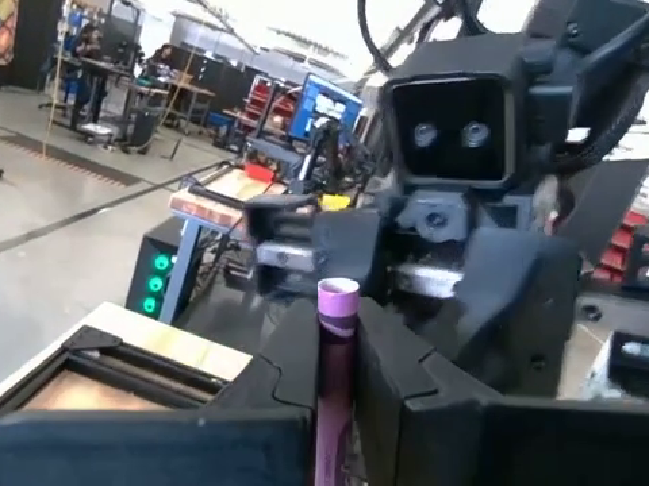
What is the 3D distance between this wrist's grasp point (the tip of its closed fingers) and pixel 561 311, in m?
0.079

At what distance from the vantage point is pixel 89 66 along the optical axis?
511.2 centimetres

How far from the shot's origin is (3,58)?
5.194m

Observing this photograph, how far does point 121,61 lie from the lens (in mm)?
5240

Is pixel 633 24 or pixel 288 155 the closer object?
pixel 633 24

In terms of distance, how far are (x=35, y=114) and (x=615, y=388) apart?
685.5 centimetres

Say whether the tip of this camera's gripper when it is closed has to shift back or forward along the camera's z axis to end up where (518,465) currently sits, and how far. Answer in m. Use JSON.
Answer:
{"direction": "back", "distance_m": 0.069}

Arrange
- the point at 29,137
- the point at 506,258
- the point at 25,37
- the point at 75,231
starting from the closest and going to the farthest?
the point at 506,258 → the point at 75,231 → the point at 29,137 → the point at 25,37

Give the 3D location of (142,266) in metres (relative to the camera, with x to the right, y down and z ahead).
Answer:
(-0.895, 0.117, 2.083)

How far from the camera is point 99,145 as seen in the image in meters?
5.382

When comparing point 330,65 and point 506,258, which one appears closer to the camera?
point 506,258

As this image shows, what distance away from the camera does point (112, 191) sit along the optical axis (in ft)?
13.418

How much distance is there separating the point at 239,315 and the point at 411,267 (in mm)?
2485

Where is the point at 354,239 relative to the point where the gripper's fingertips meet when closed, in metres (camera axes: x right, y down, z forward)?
(0.010, -0.021, 0.058)

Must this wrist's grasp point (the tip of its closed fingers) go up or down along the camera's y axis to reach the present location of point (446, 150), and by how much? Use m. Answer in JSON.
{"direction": "up", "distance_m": 0.056}

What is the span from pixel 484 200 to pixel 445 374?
0.410ft

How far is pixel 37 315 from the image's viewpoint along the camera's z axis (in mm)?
1984

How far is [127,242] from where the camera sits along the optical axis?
3.160 meters

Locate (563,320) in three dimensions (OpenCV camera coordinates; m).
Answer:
(0.074, 0.024, 0.142)

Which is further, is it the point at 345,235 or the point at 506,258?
the point at 345,235

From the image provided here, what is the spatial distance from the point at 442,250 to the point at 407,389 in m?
0.118

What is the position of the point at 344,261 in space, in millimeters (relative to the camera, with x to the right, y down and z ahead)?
(7, 7, 165)

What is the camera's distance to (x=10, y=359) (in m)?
1.665

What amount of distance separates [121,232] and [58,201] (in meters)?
0.631

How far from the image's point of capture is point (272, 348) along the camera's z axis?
0.076 meters

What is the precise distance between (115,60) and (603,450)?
6.211m

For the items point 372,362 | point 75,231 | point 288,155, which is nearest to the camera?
point 372,362
